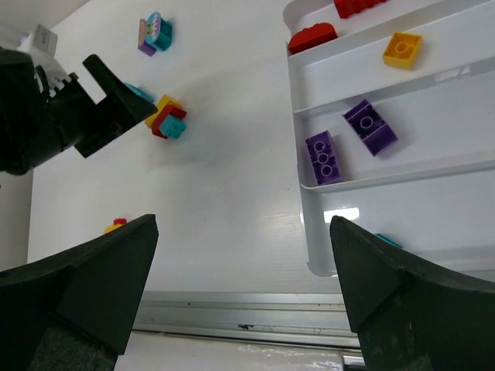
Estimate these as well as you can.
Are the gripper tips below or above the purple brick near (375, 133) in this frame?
The gripper tips appear below the purple brick near (375, 133) in the frame.
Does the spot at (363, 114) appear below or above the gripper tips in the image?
In the image, the spot at (363, 114) is above the gripper tips.
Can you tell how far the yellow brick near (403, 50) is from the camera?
I'd estimate 0.349 m.
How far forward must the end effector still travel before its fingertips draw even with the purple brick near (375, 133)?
That'd be 0.171 m.
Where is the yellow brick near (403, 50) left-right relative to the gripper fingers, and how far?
I'd say 0.177 m to the right.
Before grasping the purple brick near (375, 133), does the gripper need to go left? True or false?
False.
